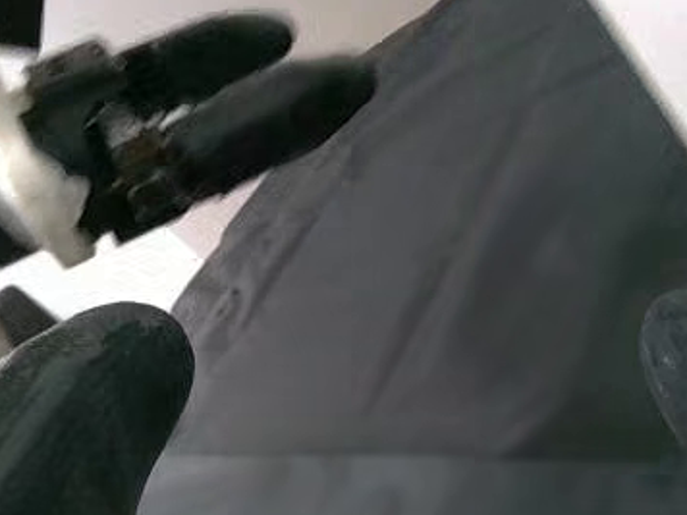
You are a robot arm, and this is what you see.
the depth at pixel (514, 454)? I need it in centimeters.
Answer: around 29.4 centimeters
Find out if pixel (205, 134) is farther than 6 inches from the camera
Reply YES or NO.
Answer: YES
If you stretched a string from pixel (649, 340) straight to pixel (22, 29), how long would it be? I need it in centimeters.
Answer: around 20.4 centimeters
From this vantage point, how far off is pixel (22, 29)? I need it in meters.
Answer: around 0.230 meters
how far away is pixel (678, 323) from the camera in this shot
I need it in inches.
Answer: around 3.6 inches
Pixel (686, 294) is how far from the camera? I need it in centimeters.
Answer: around 9.3 centimeters
